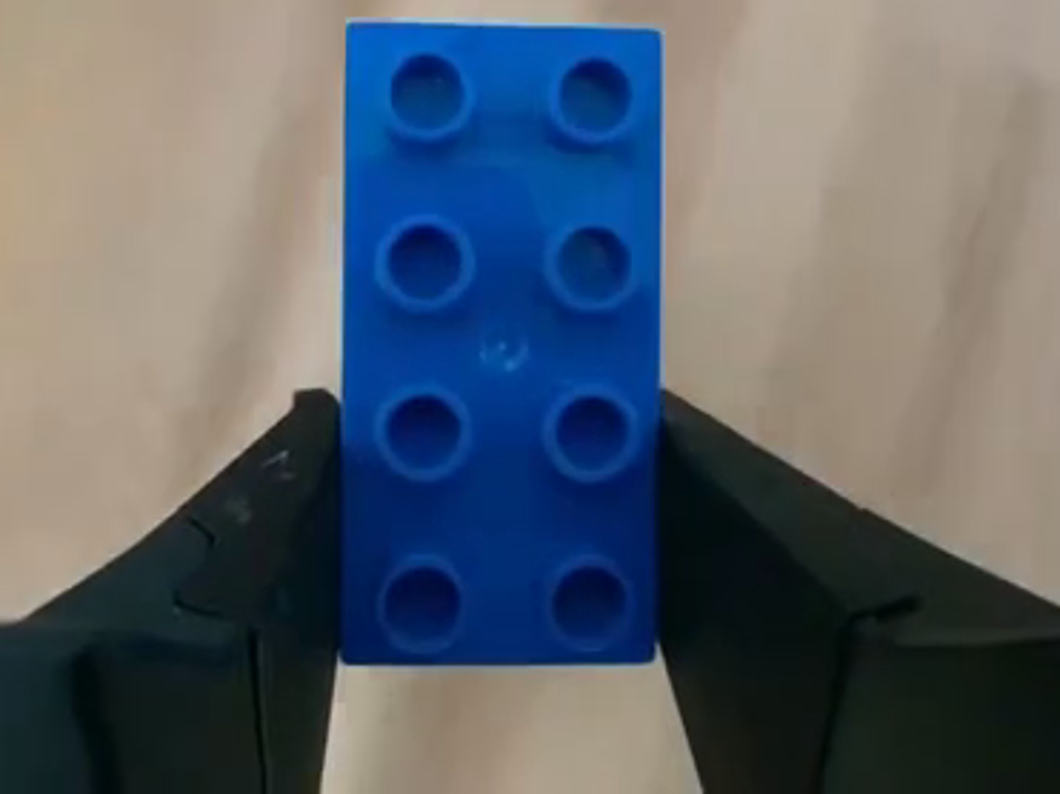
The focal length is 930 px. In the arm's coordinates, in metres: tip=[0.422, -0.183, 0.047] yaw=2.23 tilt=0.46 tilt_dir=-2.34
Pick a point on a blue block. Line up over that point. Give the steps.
Blue block: pixel (498, 338)
Going straight down, the gripper lands at: (484, 448)
Gap right in the image ≈ 0.001 m
Gap up in the image ≈ 0.012 m
Image right, in the arm's axes = (cos(yaw), sin(yaw)) = (cos(2.23), sin(2.23)) = (-0.612, 0.790)
Image up, in the arm's axes = (-sin(yaw), cos(yaw)) = (-0.790, -0.612)
Move = gap right × image right + gap up × image up = 0.001 × (-0.612, 0.790) + 0.012 × (-0.790, -0.612) = (-0.010, -0.007) m
Target = tip + move = (0.422, -0.183) + (-0.010, -0.007) = (0.412, -0.190) m
Distance to move = √((-0.010)² + (-0.007)²) = 0.012 m
Lined up before the move (within 0.02 m)? 0.012 < 0.02, so yes
